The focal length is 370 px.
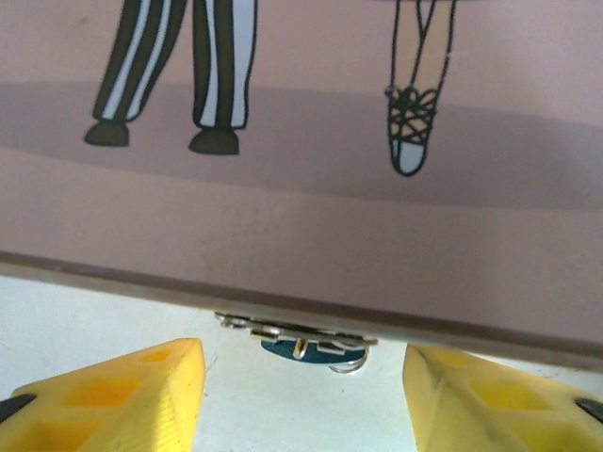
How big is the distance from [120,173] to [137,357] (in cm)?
4.8

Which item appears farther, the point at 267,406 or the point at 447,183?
the point at 267,406

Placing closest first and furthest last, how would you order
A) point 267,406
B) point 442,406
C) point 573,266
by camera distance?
point 573,266, point 442,406, point 267,406

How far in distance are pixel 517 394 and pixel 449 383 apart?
14 mm

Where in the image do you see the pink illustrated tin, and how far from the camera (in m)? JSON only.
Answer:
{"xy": [301, 245], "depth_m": 0.045}

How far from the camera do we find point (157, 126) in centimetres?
4.9

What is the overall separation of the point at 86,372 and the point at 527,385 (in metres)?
0.085

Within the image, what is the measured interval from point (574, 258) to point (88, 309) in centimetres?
15.0

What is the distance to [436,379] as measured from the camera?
2.91 inches

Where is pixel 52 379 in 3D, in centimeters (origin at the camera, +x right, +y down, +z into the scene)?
(-4.7, 2.9, 7.0)

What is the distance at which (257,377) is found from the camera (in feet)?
0.418

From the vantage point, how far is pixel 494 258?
42 millimetres

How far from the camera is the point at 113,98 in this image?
0.165ft

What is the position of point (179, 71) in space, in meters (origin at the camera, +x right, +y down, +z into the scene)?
(-0.016, -0.021, 0.050)

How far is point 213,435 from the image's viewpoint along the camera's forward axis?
127mm

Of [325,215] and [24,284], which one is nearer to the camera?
[325,215]

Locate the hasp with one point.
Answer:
[284, 330]

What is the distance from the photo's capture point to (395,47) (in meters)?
0.046

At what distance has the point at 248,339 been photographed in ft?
0.424

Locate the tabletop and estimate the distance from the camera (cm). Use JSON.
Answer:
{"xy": [95, 312], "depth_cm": 13.8}
